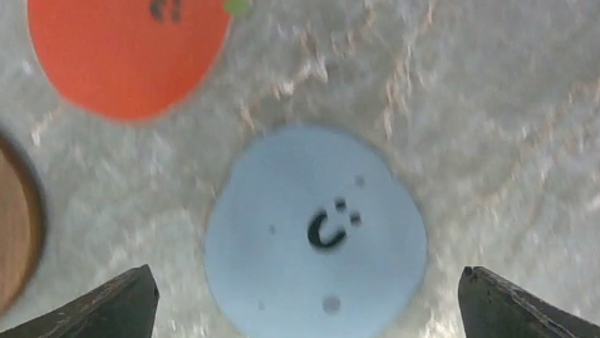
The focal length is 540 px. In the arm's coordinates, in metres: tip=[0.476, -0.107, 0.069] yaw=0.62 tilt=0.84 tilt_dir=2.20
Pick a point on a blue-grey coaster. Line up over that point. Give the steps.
Blue-grey coaster: pixel (316, 240)
Going straight down, the gripper lands at: (309, 253)
Error right in the picture ≈ 0.003 m
Error up in the picture ≈ 0.005 m
Picture right, in the arm's axes = (cos(yaw), sin(yaw)) = (cos(0.62), sin(0.62)) = (0.814, 0.581)
Picture up, in the arm's axes = (-sin(yaw), cos(yaw)) = (-0.581, 0.814)
Move = error right × picture right + error up × picture up = 0.003 × (0.814, 0.581) + 0.005 × (-0.581, 0.814) = (0.000, 0.006) m
Goal = tip + move = (0.476, -0.107) + (0.000, 0.006) = (0.476, -0.101) m
Length of the move = √(0.000² + 0.006²) = 0.006 m
Lined up already (within 0.02 m)? 0.006 < 0.02, so yes
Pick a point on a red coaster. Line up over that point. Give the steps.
Red coaster: pixel (131, 8)
Going straight down, the gripper lands at: (309, 253)
Error right in the picture ≈ -0.065 m
Error up in the picture ≈ 0.091 m
Picture right, in the arm's axes = (cos(yaw), sin(yaw)) = (cos(0.62), sin(0.62)) = (0.814, 0.581)
Picture up, in the arm's axes = (-sin(yaw), cos(yaw)) = (-0.581, 0.814)
Move = error right × picture right + error up × picture up = -0.065 × (0.814, 0.581) + 0.091 × (-0.581, 0.814) = (-0.106, 0.036) m
Goal = tip + move = (0.476, -0.107) + (-0.106, 0.036) = (0.370, -0.071) m
Length of the move = √((-0.106)² + 0.036²) = 0.112 m
Lined up already (within 0.02 m)? 0.112 ≥ 0.02, so no
